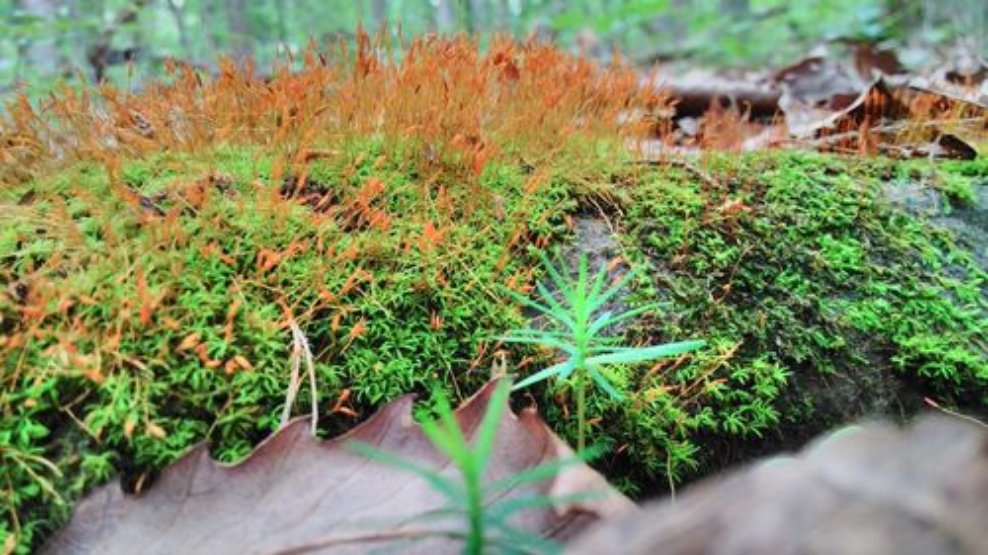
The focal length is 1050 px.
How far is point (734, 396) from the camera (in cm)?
26.9
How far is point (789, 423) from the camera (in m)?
0.276
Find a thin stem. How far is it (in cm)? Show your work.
Pixel: (581, 411)
Edges: (581, 368), (581, 451)
Size in pixels = 451 - 368 = 83 px
True size: about 1.8 cm
Depth = focal length * true size / size in pixels = 1050 * 1.8 / 83 = 22.8 cm
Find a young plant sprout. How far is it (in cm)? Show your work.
Pixel: (583, 332)
Edges: (542, 255), (621, 397)
Size in pixels = sqrt((621 - 542)^2 + (397 - 255)^2) = 162 px
True size: about 3.6 cm
Depth = focal length * true size / size in pixels = 1050 * 3.6 / 162 = 23.3 cm
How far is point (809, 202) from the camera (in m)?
0.324
